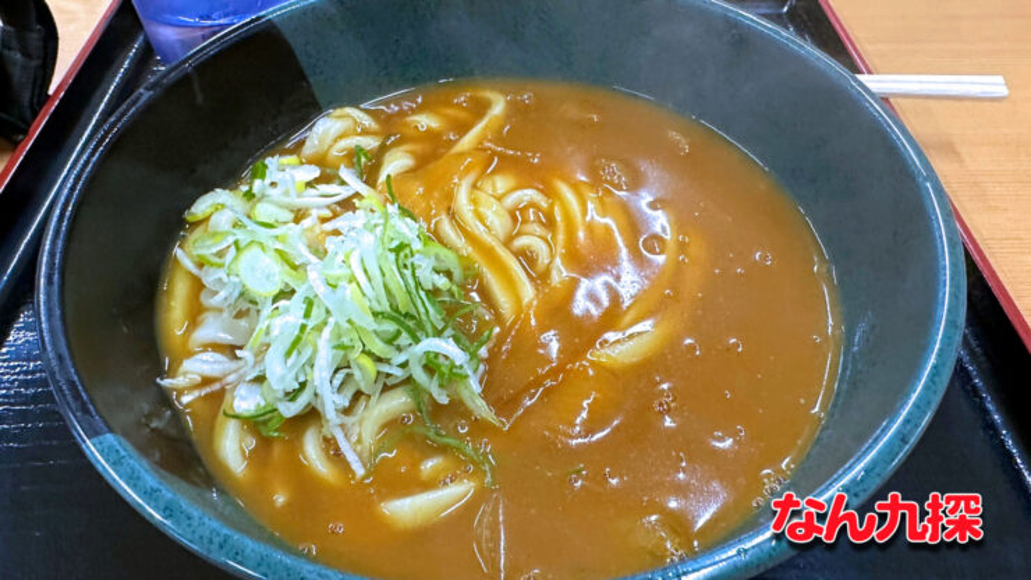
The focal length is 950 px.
> How far from the camera would you say the chopstick at column 936, row 85 is (centimetres)? A rough figure will do.
27 cm.
> Estimate the distance between the camera and the thick wheat noodle at column 498, row 251. (in centimetres) A rough figure will do.
24 cm.
